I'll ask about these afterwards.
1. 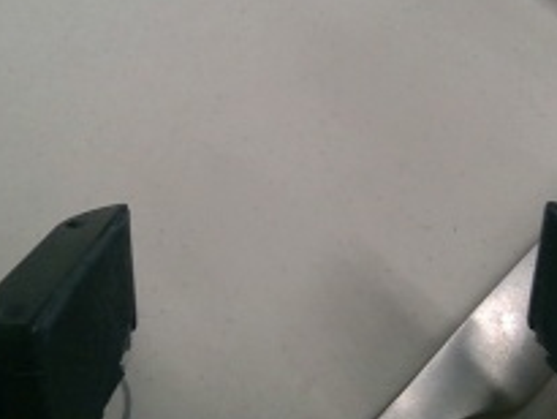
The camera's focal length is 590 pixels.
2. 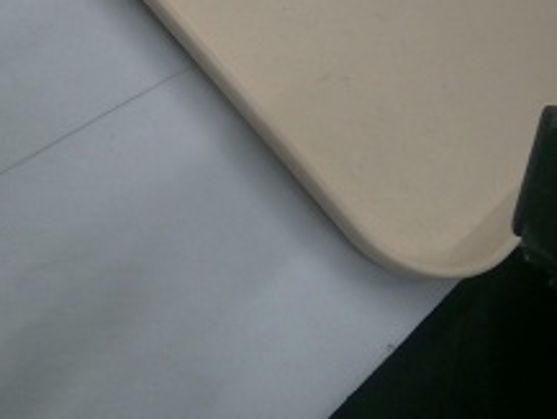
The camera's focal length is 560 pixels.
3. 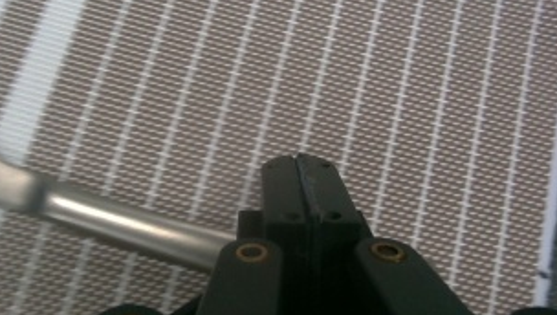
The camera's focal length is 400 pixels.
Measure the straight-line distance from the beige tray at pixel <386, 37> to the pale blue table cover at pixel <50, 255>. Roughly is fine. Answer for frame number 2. 14 cm.
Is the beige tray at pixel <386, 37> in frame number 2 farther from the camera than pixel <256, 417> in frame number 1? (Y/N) Y.
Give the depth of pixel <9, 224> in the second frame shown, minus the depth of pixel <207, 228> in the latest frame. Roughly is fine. 4 cm.
